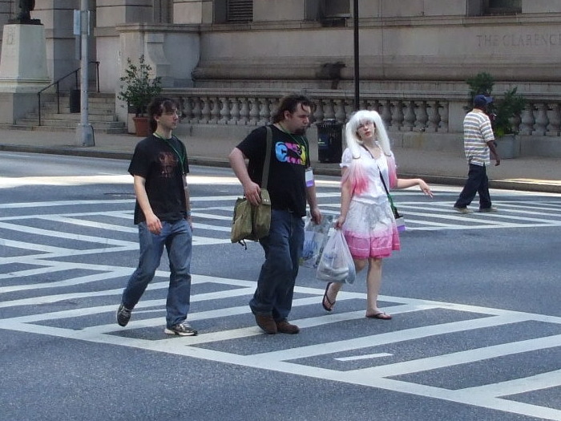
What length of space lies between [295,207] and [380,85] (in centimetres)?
2526

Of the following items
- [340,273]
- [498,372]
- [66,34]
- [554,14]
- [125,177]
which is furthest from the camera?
[66,34]

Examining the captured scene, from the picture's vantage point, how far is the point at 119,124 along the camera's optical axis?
3725cm

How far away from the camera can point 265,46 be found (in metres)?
38.1

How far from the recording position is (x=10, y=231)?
15.9m

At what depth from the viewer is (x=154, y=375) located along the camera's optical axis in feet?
27.2

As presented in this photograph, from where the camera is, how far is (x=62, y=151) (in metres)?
31.1

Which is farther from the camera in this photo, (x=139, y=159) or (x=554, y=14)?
(x=554, y=14)

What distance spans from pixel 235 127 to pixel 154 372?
2649cm

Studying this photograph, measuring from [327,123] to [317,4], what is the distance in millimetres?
10439

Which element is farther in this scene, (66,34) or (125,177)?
(66,34)

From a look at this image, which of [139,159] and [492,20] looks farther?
[492,20]

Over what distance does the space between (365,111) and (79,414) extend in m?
3.97

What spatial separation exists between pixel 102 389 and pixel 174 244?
6.08 ft

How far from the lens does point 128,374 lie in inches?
329

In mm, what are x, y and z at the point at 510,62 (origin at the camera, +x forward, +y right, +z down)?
(31906, 5506, -3555)

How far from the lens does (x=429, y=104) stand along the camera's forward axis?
30406mm

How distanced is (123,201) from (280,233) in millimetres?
10053

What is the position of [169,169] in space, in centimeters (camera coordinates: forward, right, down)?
(954, -80, -29)

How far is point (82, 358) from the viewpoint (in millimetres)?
8820

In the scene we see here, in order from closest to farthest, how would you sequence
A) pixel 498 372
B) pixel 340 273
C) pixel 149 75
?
pixel 498 372, pixel 340 273, pixel 149 75

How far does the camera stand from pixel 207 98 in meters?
35.7

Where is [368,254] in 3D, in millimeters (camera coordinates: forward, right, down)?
(10344, 682, 343)
